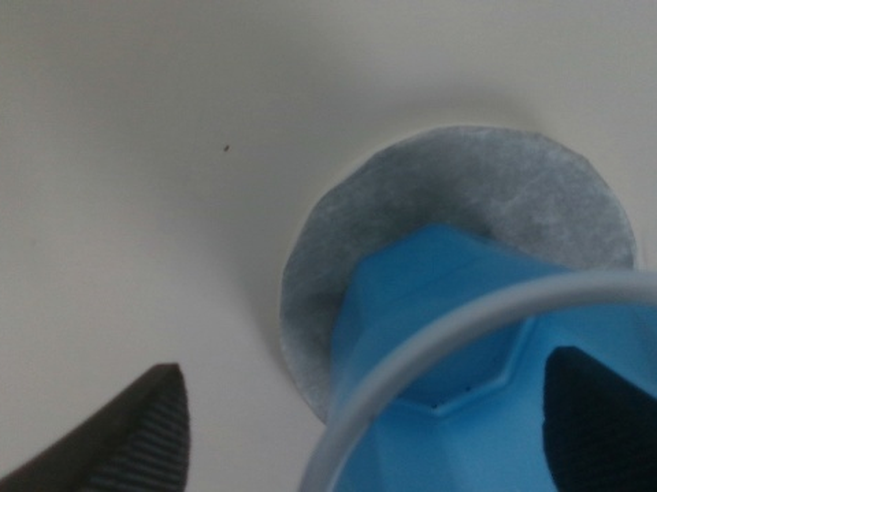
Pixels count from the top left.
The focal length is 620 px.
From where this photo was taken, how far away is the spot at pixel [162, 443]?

106 mm

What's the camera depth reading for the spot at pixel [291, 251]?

148 mm

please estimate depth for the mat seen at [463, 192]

143 mm

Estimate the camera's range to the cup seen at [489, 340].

150 mm

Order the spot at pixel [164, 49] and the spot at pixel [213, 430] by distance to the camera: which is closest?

the spot at pixel [164, 49]

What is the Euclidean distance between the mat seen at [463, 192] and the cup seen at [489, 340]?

37 mm

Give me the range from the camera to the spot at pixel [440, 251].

146 mm

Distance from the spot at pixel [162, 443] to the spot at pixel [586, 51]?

124 mm

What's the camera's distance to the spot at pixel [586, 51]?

144 mm

